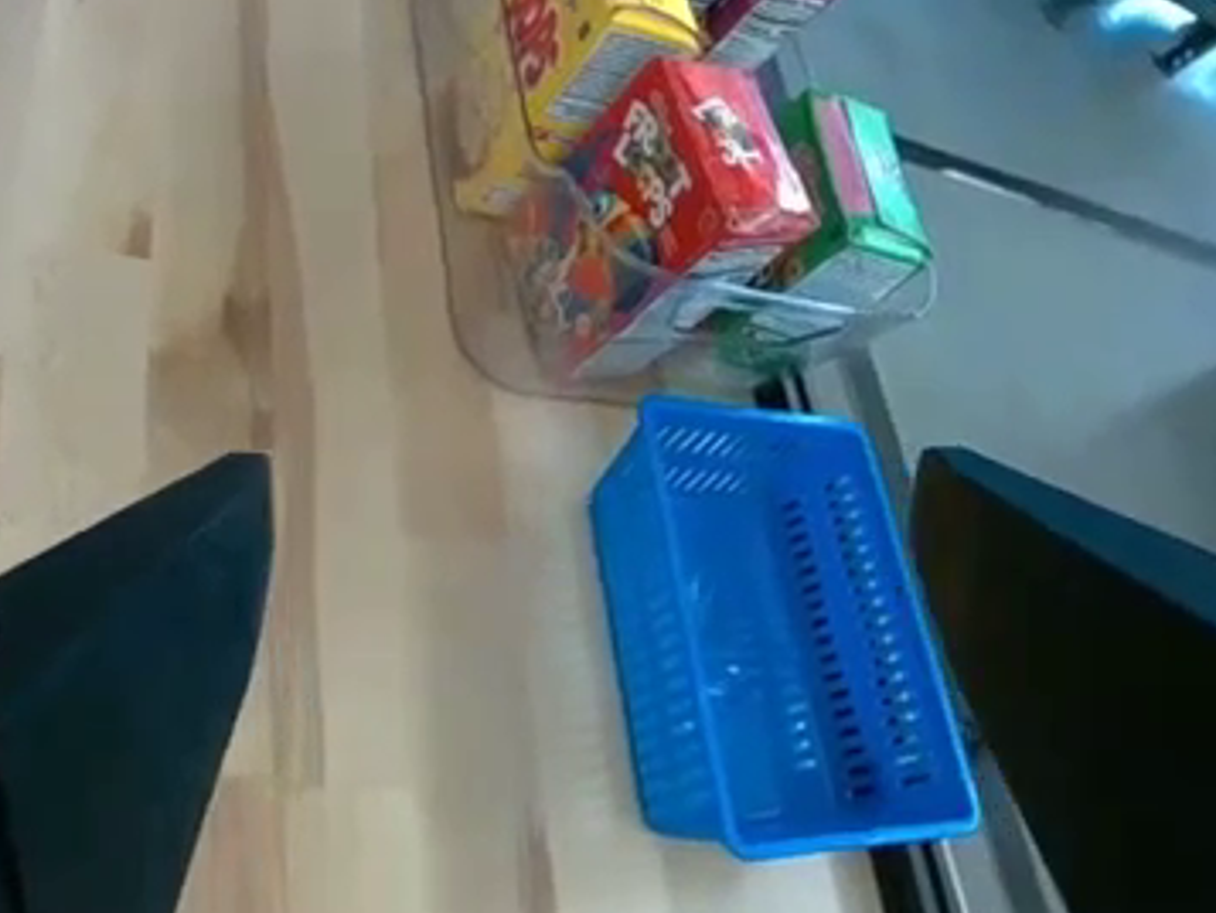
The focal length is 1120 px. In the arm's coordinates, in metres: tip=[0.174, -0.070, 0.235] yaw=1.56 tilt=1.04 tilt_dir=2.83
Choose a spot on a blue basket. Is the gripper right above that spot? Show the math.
Blue basket: at (781, 683)
Spot straight below the gripper: (127, 872)
Offset right in the image ≈ 0.236 m
Offset up in the image ≈ 0.086 m
Image right, in the arm's axes = (cos(yaw), sin(yaw)) = (cos(1.56), sin(1.56)) = (0.011, 1.000)
Image up, in the arm's axes = (-sin(yaw), cos(yaw)) = (-1.000, 0.011)
Move = offset right × image right + offset up × image up = 0.236 × (0.011, 1.000) + 0.086 × (-1.000, 0.011) = (-0.083, 0.237) m
Target = tip + move = (0.174, -0.070) + (-0.083, 0.237) = (0.091, 0.167) m
Length of the move = √((-0.083)² + 0.237²) = 0.251 m
Lined up (within 0.02 m)? 0.251 ≥ 0.02, so no
